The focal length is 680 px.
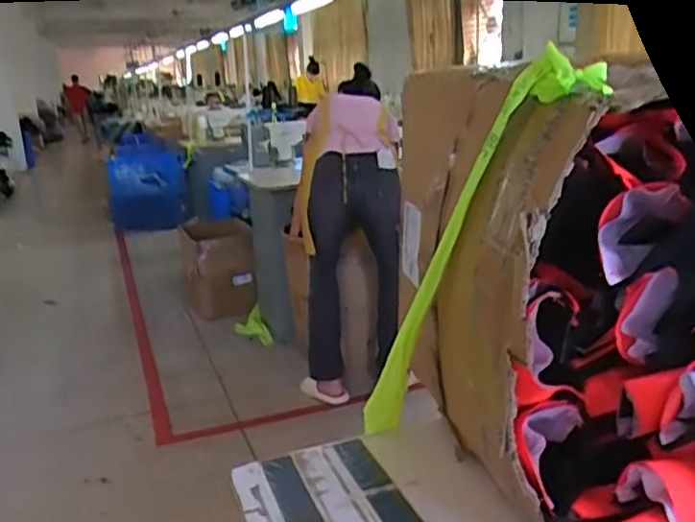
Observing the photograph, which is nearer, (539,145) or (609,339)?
(539,145)

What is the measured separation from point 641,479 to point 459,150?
1.154 feet

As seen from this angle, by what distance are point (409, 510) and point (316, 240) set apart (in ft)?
5.785

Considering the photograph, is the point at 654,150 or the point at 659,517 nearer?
the point at 659,517

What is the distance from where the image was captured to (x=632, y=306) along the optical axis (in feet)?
2.006

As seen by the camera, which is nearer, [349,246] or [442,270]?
[442,270]

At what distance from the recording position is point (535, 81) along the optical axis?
579mm

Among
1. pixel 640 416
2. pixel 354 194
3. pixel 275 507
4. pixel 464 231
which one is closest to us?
pixel 640 416

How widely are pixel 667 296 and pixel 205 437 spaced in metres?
1.948

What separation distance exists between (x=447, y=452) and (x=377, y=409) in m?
0.099

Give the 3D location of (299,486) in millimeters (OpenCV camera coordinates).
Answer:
(-55, 261, 789)

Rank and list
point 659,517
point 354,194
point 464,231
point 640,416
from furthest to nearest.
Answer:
point 354,194
point 464,231
point 640,416
point 659,517

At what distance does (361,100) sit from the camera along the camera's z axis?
2401mm

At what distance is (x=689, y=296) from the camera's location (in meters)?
0.578

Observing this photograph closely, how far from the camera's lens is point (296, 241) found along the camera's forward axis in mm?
2630

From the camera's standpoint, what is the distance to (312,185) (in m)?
2.301

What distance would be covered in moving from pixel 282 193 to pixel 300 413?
3.204 ft

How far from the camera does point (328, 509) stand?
74.0 cm

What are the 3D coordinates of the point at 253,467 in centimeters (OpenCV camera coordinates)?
(-11.2, 24.9, 81.7)

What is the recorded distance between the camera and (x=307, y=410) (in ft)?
7.976

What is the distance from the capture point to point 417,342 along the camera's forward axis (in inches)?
30.08

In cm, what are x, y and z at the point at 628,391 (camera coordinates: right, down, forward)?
(24.7, 11.5, 59.8)

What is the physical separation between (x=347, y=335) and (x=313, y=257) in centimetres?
30.9
